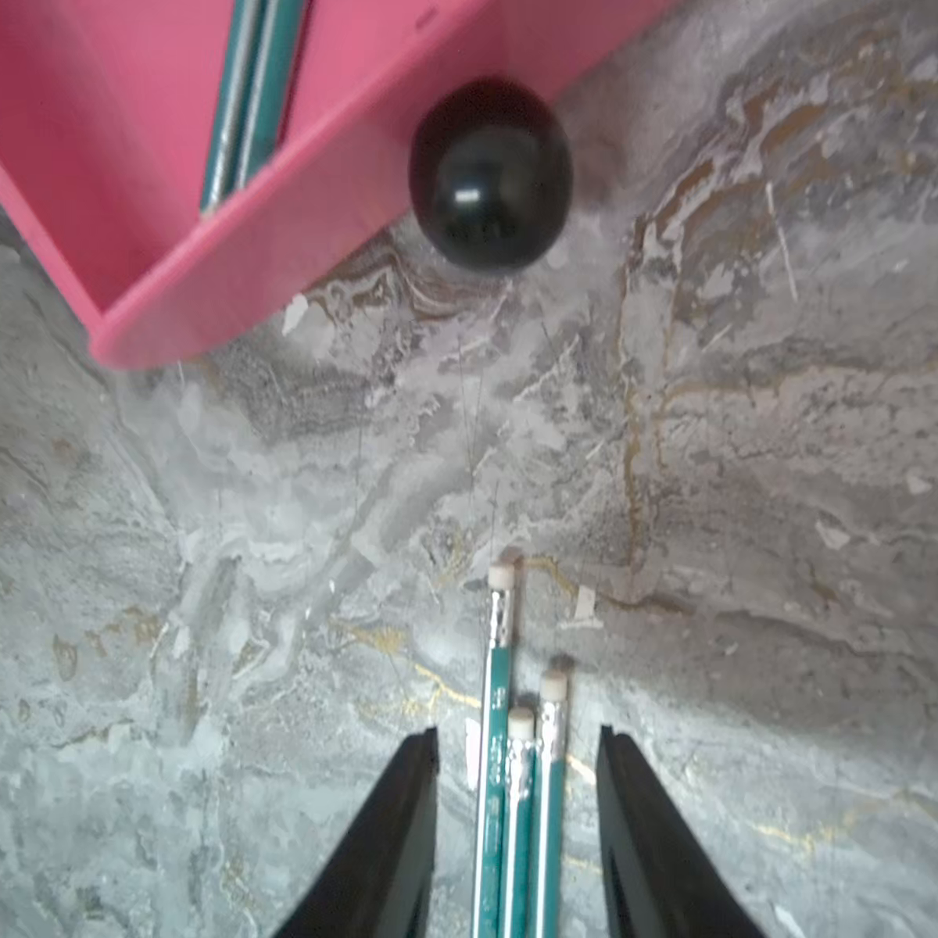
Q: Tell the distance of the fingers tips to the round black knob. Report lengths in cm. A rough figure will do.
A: Close to 10 cm.
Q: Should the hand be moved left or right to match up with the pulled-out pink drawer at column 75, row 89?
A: Left, as far as I can tell.
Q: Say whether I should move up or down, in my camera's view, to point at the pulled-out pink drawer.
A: Camera frame says up.
